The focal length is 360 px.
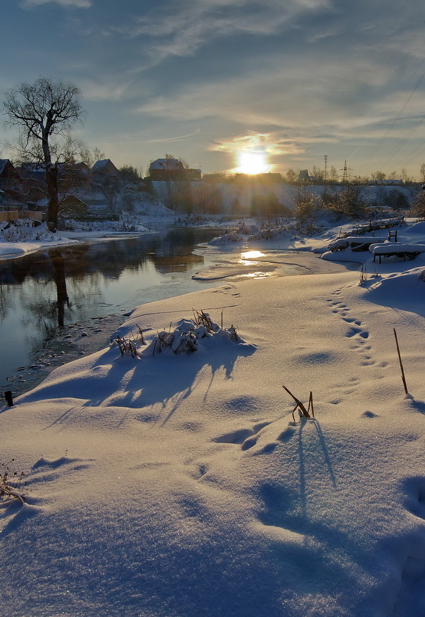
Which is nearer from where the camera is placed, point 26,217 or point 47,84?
point 47,84

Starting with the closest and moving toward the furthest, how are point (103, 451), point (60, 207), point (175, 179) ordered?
point (103, 451)
point (60, 207)
point (175, 179)

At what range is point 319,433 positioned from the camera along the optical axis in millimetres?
2328

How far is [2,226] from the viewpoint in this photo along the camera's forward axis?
25297 millimetres

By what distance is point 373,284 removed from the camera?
716 cm

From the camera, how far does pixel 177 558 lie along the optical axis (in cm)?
157

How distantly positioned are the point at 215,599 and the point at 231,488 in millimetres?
582

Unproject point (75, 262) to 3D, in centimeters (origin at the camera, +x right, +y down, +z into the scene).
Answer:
(-612, -206, 1592)

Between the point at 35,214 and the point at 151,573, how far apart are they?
37857 mm

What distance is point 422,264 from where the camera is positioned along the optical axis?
9.27m

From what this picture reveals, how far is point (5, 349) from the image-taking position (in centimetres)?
582

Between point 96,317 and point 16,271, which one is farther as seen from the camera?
point 16,271

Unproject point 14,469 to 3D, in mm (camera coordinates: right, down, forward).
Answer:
(-1376, 1120, 2480)

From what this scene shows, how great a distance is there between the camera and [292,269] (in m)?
12.4

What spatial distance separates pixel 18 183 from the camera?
111 feet

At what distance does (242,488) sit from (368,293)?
5.90 metres

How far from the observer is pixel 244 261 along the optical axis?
48.4 ft

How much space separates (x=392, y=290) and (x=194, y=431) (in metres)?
5.51

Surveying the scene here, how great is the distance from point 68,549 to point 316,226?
85.7 ft

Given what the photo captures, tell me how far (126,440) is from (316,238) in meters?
21.8

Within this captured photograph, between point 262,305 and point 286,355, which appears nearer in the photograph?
point 286,355

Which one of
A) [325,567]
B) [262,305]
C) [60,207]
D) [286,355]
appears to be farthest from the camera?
[60,207]

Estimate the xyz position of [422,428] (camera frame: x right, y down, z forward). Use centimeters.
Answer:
(139, 79, 236)
